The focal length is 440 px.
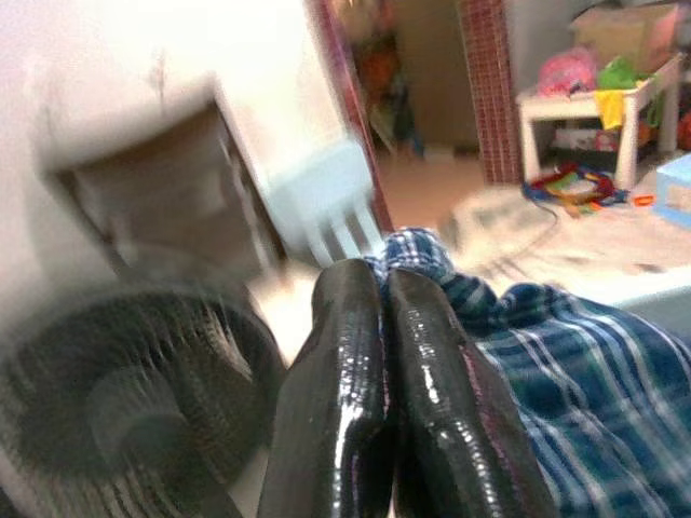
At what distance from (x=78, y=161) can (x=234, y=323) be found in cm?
65.2

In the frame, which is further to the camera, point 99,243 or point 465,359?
point 99,243

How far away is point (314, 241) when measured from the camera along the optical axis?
3.911 ft

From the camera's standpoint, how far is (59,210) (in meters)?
0.85

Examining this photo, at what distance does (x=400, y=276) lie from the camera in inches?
3.42

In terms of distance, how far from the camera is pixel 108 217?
0.90 meters

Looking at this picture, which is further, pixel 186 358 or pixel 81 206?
pixel 81 206

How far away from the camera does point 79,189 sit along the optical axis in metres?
0.86

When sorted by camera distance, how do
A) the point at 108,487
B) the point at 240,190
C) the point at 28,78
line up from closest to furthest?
the point at 108,487 → the point at 28,78 → the point at 240,190

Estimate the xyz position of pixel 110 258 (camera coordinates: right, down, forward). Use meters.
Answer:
(-0.501, -0.002, 0.917)

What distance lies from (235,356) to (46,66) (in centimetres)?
74.9

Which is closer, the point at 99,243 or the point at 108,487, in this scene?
the point at 108,487

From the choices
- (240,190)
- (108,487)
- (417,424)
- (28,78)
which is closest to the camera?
(417,424)

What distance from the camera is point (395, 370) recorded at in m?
0.07

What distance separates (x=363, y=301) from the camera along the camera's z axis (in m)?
0.07

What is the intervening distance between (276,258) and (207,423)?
27.02 inches

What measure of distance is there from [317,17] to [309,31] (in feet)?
0.14

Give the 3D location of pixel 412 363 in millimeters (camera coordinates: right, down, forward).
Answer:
(9, 15, 63)

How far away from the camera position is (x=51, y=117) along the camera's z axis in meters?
0.82

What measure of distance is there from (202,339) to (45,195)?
63.6 cm

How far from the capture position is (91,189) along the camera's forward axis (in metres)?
0.87

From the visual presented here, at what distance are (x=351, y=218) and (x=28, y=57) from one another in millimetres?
795

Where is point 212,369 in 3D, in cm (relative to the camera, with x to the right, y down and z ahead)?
(-13.4, 10.9, 43.0)
